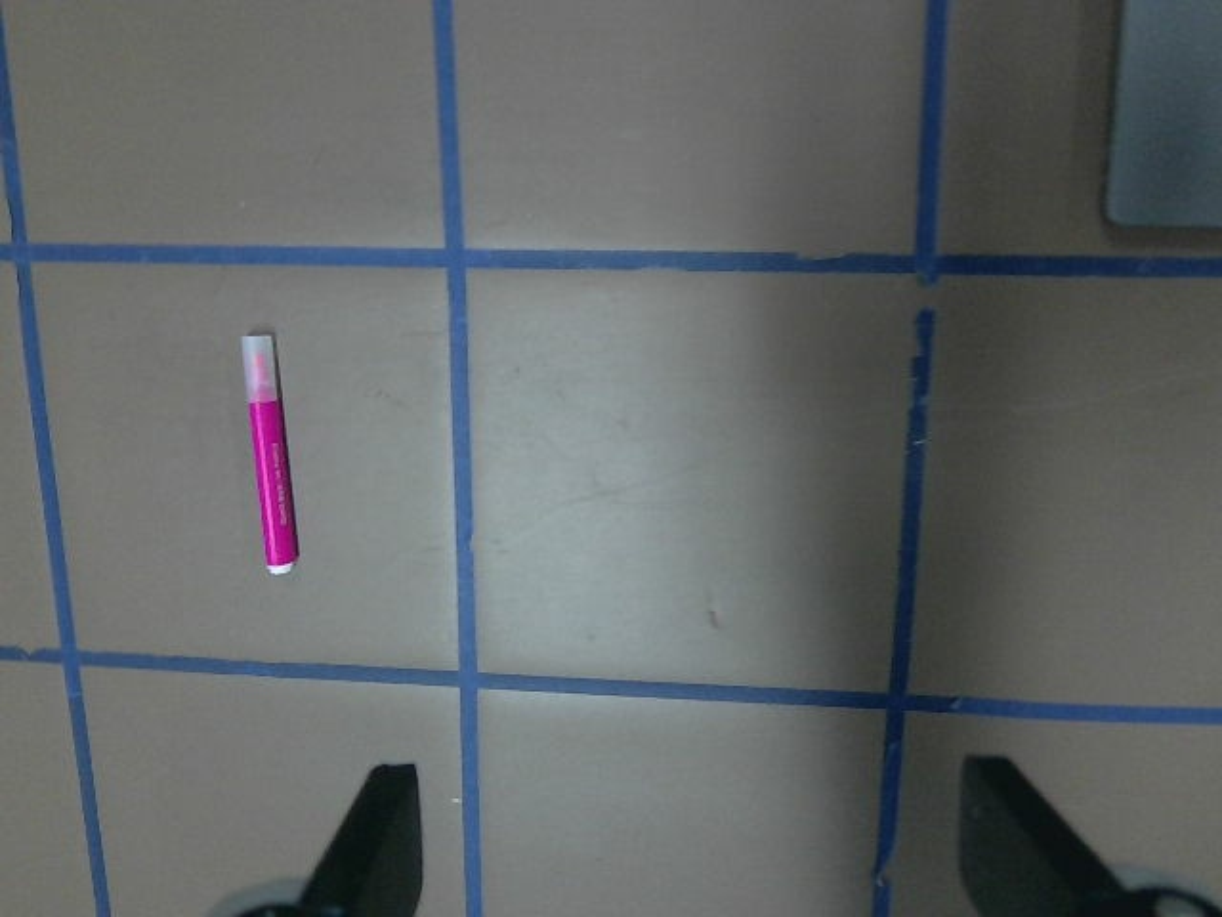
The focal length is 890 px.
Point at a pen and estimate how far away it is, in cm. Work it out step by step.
Pixel: (270, 455)
Edge pixels: (257, 332), (284, 572)
Span in pixels = √((284 - 257)² + (572 - 332)²) = 242 px
True span ≈ 13.2 cm
Depth = focal length × true span / span in pixels = 890 × 13.2 / 242 = 48.5 cm
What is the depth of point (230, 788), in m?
0.548
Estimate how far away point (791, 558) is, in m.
0.483
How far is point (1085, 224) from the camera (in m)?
0.429
